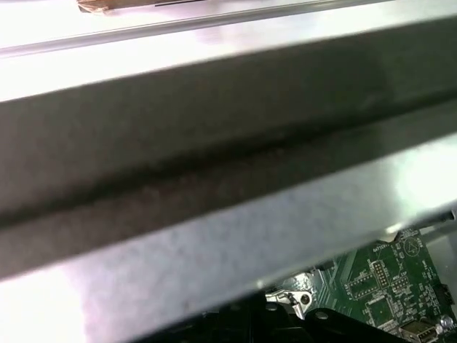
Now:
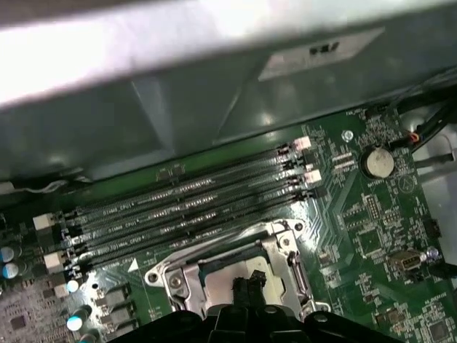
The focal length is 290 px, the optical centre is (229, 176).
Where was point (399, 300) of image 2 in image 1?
out of view
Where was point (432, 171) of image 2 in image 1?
[434, 230]
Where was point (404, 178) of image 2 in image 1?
[408, 240]
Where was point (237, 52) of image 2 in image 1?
moved
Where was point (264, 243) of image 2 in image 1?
hidden
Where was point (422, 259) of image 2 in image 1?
[438, 332]
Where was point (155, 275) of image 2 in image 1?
out of view
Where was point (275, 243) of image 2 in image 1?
hidden
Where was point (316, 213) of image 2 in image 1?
[322, 282]
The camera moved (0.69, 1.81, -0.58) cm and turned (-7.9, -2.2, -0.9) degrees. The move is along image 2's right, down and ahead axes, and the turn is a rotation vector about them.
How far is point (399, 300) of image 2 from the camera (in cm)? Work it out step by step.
In image 1: out of view, so can't triangulate
Depth by eye ≈ 19.4 cm
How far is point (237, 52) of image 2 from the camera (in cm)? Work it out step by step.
In image 1: it moved, so can't triangulate
Depth by eye ≈ 6.2 cm
